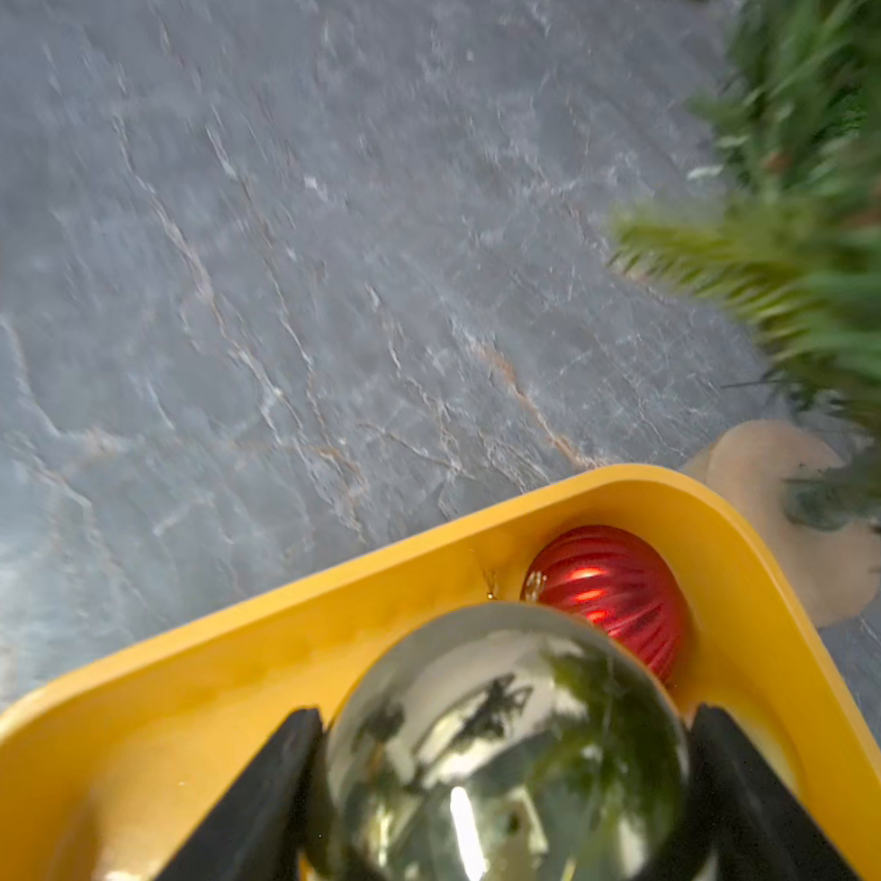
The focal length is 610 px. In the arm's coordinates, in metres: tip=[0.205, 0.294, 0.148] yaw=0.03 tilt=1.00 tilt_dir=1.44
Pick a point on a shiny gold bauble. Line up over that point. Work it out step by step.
Shiny gold bauble: at (507, 777)
Spot straight below the gripper: (501, 750)
Error right in the picture ≈ -0.007 m
Error up in the picture ≈ -0.003 m
Picture right, in the arm's axes = (cos(yaw), sin(yaw)) = (cos(0.03), sin(0.03)) = (1.000, 0.030)
Picture up, in the arm's axes = (-sin(yaw), cos(yaw)) = (-0.030, 1.000)
Move = error right × picture right + error up × picture up = -0.007 × (1.000, 0.030) + (-0.003) × (-0.030, 1.000) = (-0.007, -0.003) m
New position = tip + move = (0.205, 0.294) + (-0.007, -0.003) = (0.198, 0.291) m
Length of the move = √((-0.007)² + (-0.003)²) = 0.008 m
Lined up to begin with (within 0.02 m)? 0.008 < 0.02, so yes
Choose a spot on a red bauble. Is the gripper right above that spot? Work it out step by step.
Red bauble: at (611, 597)
Spot straight below the gripper: (501, 750)
Error right in the picture ≈ 0.056 m
Error up in the picture ≈ 0.044 m
Picture right, in the arm's axes = (cos(yaw), sin(yaw)) = (cos(0.03), sin(0.03)) = (1.000, 0.030)
Picture up, in the arm's axes = (-sin(yaw), cos(yaw)) = (-0.030, 1.000)
Move = error right × picture right + error up × picture up = 0.056 × (1.000, 0.030) + 0.044 × (-0.030, 1.000) = (0.055, 0.046) m
New position = tip + move = (0.205, 0.294) + (0.055, 0.046) = (0.260, 0.340) m
Length of the move = √(0.055² + 0.046²) = 0.072 m
Lined up (within 0.02 m)? 0.072 ≥ 0.02, so no
